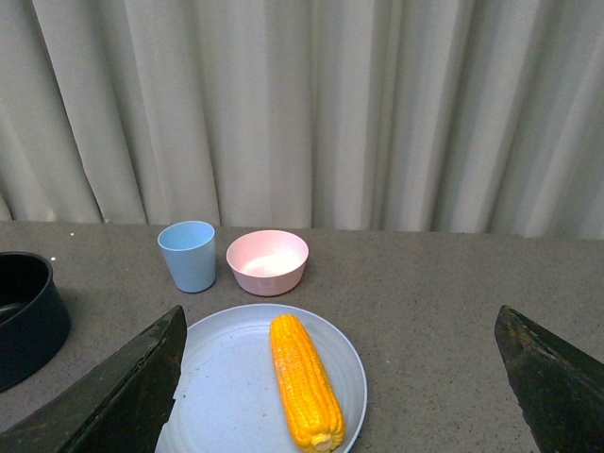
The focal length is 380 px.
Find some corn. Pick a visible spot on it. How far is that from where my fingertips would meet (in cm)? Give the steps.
Where the fingertips would meet: at (331, 315), depth ≈ 10.0 cm
Corn: at (311, 406), depth ≈ 33.1 cm
Ahead = object depth - fingertip depth = 33.1 - 10.0 = 23.1 cm
Right of the fingertips ≈ 0.0 cm
Down from the fingertips ≈ 13.2 cm
Total distance = √(ahead² + right² + down²) = √(23.1² + 0.0² + 13.2²) = 26.6 cm
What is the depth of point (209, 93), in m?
0.601
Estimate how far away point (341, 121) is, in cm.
60.8
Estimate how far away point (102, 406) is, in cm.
6.5
